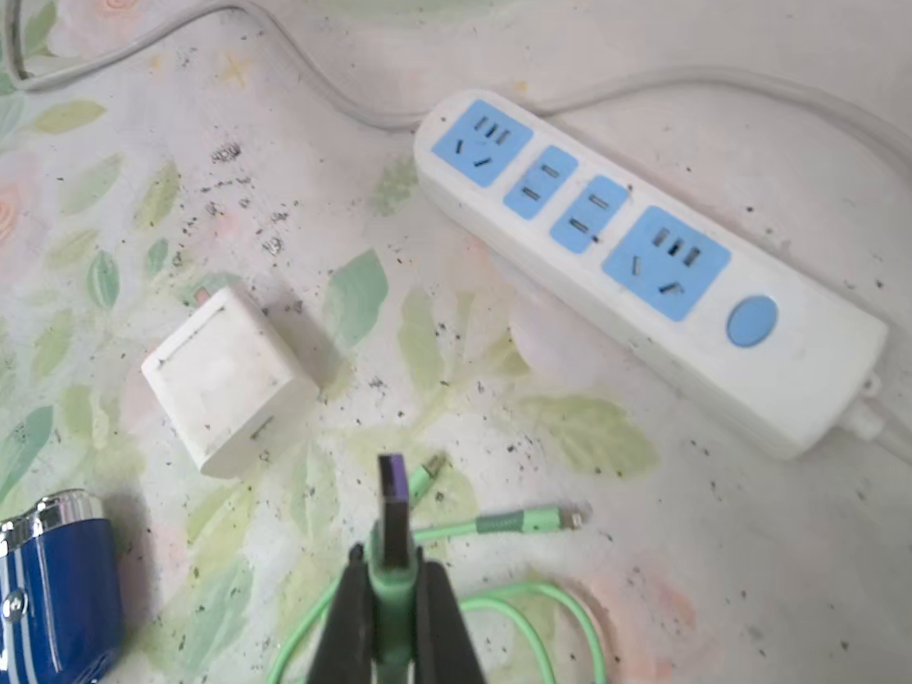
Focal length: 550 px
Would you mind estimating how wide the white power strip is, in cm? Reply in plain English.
It's about 5.5 cm across.
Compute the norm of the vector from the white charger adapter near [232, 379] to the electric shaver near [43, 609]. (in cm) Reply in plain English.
It's about 10.4 cm.
